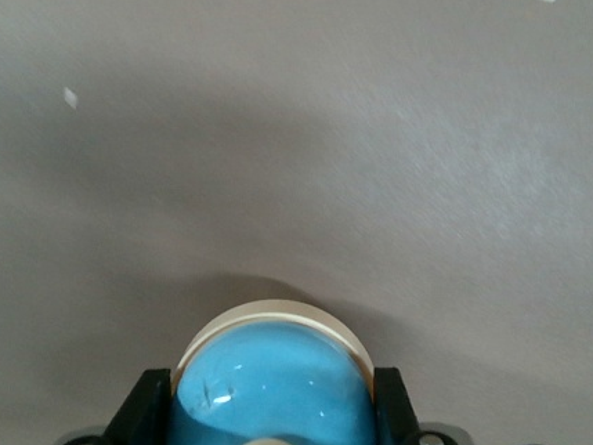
i need the depth for pixel x=466, y=137
Roughly is fine. Answer in a sentence.
The distance from the camera to pixel x=466, y=137 comes out to 7 inches.

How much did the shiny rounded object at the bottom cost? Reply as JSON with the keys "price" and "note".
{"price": null, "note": "The price can't be told from the photo."}

Camera-to-pixel x=253, y=383 range? Roughly is fine. Answer in a sentence.
The estimated depth of pixel x=253, y=383 from the camera is 5 inches.

i need the depth for pixel x=387, y=340
Roughly is fine. Answer in a sentence.
From the viewpoint of this photo, pixel x=387, y=340 is 7 inches away.

please estimate depth for the blue bell seen at x=271, y=409
Roughly is fine. Answer in a sentence.
From the lens, the blue bell seen at x=271, y=409 is about 5 inches away.

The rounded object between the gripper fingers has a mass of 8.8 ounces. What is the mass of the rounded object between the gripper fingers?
8.8 ounces

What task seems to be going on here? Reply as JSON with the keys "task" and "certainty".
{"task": "The gripper seems to be reaching for or holding the domed object between its fingers", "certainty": "moderate"}

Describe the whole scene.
A glossy blue dome with a cream or tan rim sits at the bottom edge of the view, with a black gripper finger on each side of it. The rest of the view is a plain greyish surface with soft shadows, a faint sheen and a small pale fleck near the upper left.

